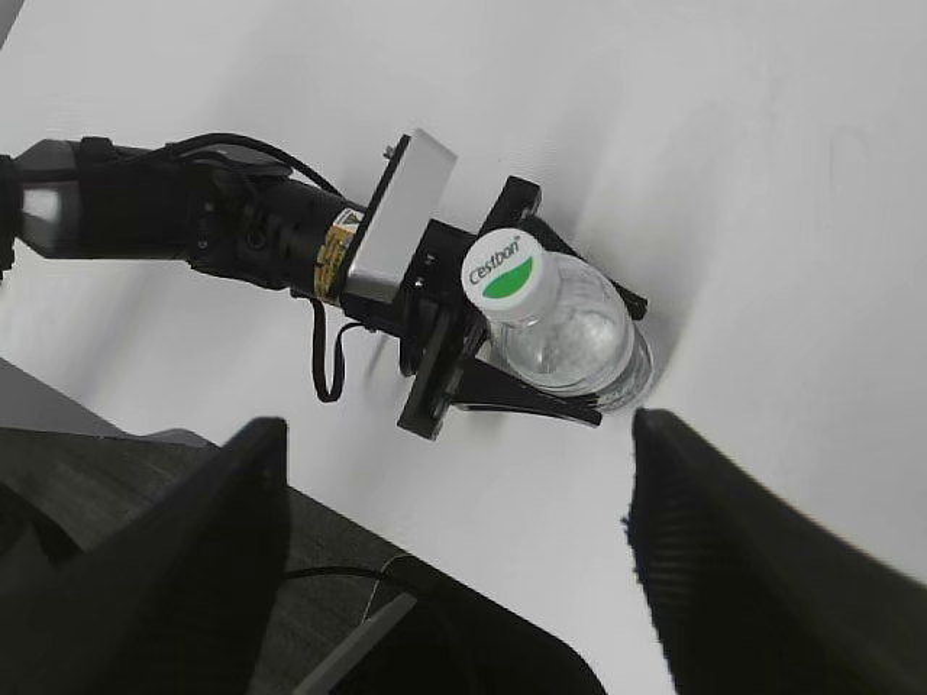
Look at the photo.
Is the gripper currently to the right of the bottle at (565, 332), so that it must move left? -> No.
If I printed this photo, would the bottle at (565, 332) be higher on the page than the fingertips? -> Yes.
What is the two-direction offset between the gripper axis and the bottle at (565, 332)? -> Move the gripper 4.7 centimeters right and 5.4 centimeters down.
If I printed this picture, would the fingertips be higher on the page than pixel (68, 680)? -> Yes.
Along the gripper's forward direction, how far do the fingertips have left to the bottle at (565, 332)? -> 16.6 centimeters in the pointing direction.
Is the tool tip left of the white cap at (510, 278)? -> Yes.
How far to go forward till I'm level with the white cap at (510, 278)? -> 13.5 centimeters more.
